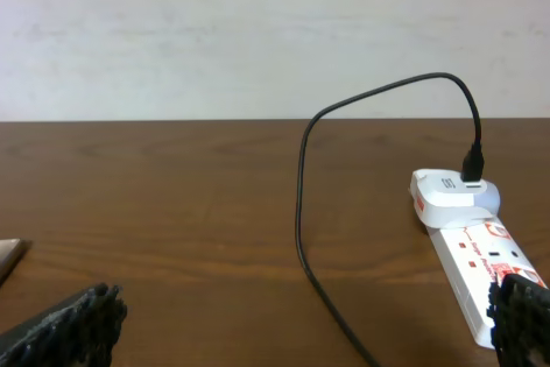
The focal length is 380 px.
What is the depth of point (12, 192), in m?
0.46
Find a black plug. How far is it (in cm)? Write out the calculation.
Pixel: (472, 167)
Edges: (470, 182), (477, 143)
Span in the image = √((477 - 470)² + (182 - 143)²) = 40 px
Actual span ≈ 3.6 cm
Depth = focal length · actual span / span in the image = 380 · 3.6 / 40 = 34.2 cm
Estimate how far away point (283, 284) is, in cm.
31.6
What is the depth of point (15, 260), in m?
0.35
